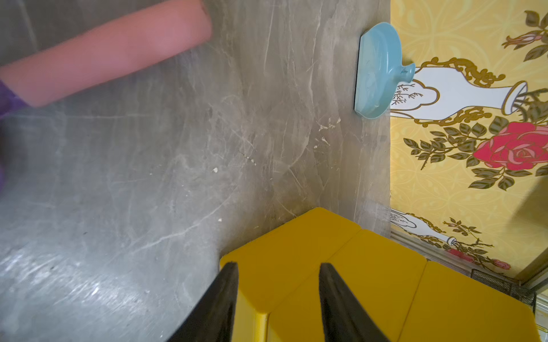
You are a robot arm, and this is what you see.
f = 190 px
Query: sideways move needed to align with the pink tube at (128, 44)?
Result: Left 0.077 m
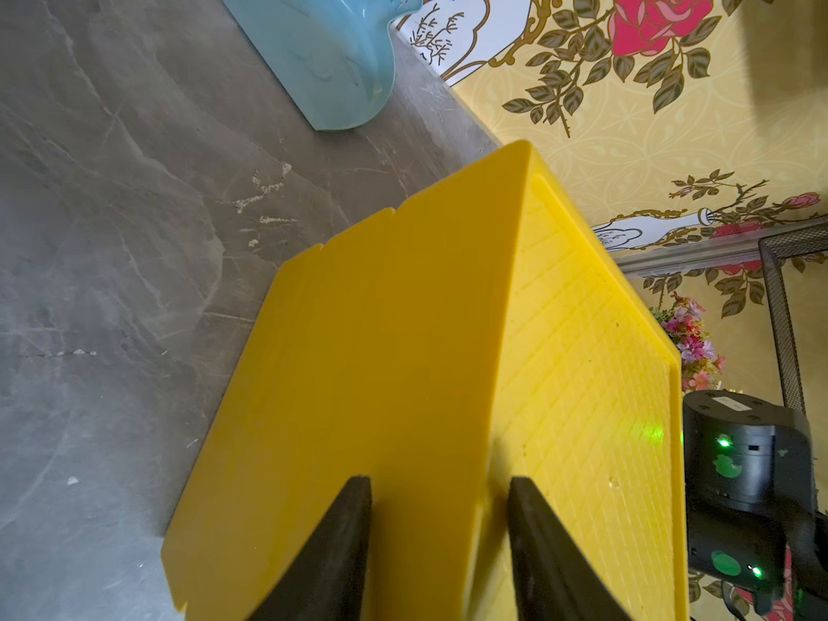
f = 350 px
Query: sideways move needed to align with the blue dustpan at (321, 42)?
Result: Left 0.100 m
